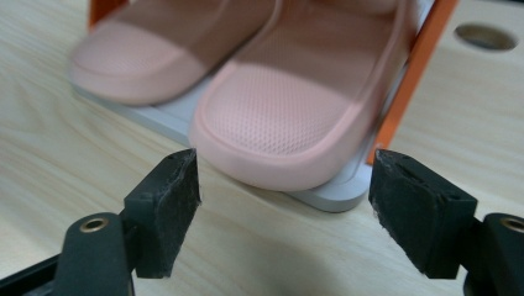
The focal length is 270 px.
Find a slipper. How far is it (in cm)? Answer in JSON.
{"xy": [292, 101], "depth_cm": 13.9}
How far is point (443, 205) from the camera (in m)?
0.064
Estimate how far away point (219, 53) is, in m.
0.205
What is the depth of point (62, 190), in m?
0.157
